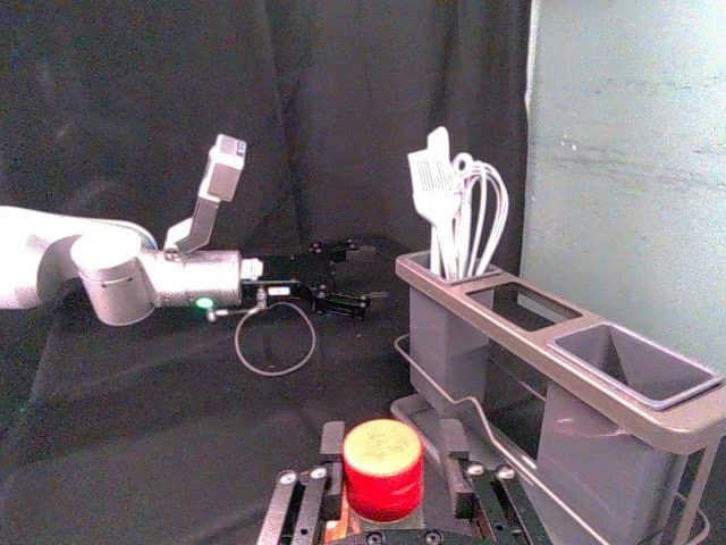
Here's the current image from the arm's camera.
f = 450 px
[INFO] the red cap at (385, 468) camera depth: 15 cm
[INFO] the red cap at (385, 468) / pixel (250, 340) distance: 44 cm
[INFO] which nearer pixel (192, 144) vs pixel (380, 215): Pixel (192, 144)
